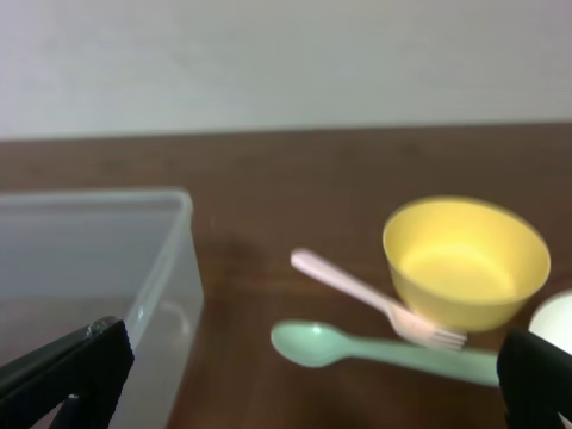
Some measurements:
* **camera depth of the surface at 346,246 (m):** 0.366
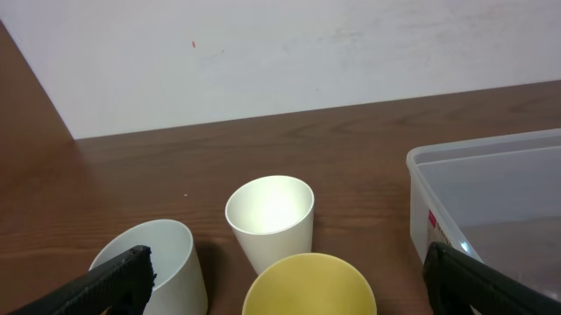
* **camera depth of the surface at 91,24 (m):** 0.531
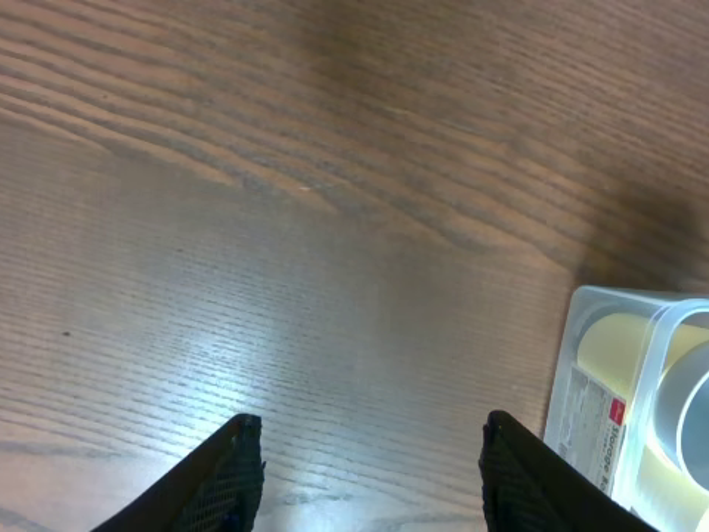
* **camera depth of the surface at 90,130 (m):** 0.272
